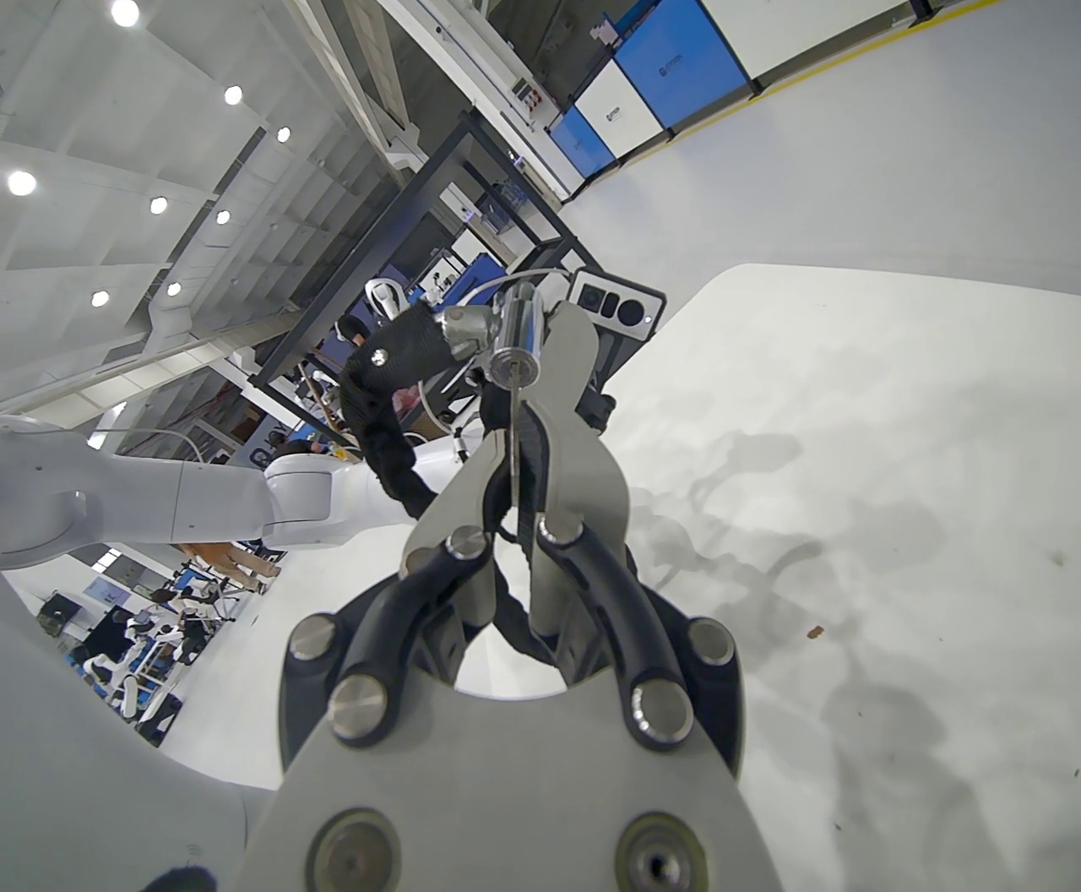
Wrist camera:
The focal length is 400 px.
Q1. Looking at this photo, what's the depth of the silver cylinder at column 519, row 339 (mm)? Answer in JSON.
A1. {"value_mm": 140}

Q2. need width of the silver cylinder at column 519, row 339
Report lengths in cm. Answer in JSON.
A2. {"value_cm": 1.6}

